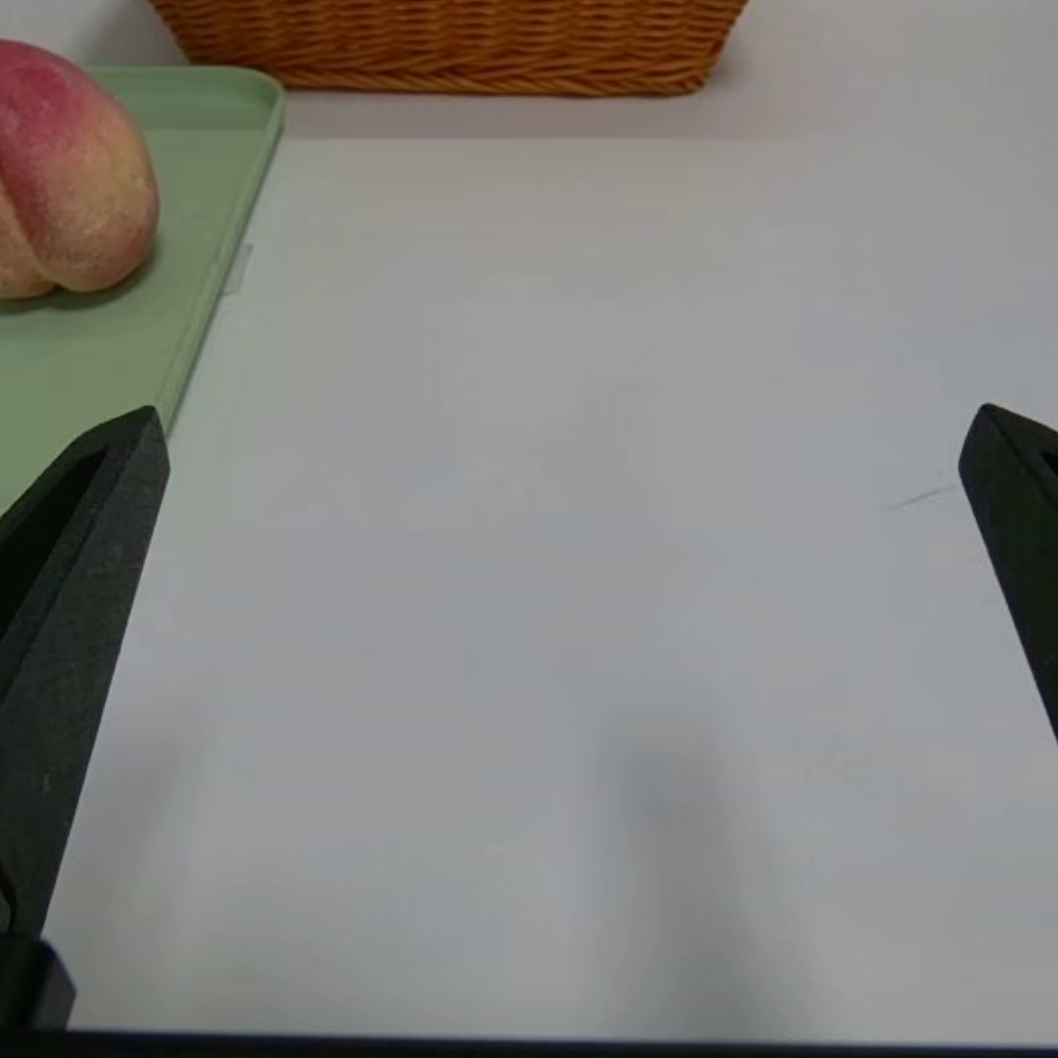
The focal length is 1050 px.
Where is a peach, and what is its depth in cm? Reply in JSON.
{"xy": [23, 171], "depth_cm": 28.7}
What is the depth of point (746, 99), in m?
0.449
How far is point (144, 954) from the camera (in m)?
0.183
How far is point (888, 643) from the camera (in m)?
0.234
